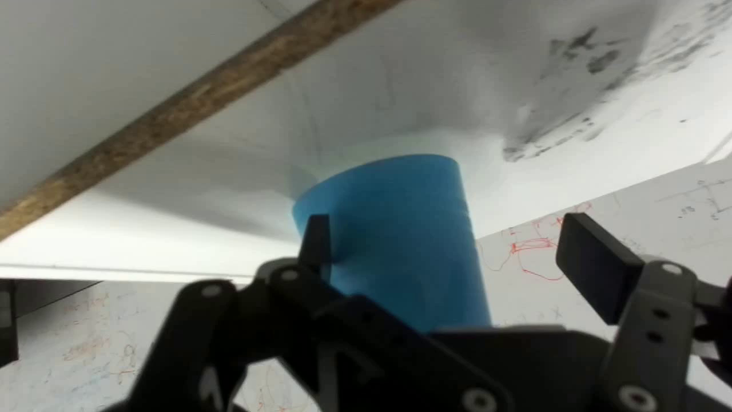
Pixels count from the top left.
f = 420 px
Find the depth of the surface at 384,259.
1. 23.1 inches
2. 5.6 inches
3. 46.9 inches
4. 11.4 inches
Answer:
2
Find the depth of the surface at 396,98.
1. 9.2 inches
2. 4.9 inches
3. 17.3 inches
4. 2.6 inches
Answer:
2
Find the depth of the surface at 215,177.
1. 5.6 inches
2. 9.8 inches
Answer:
1
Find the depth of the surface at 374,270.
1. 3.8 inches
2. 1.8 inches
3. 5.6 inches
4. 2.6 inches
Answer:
3
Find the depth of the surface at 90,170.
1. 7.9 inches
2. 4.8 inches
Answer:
2
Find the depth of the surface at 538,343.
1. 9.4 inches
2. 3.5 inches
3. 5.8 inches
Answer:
2
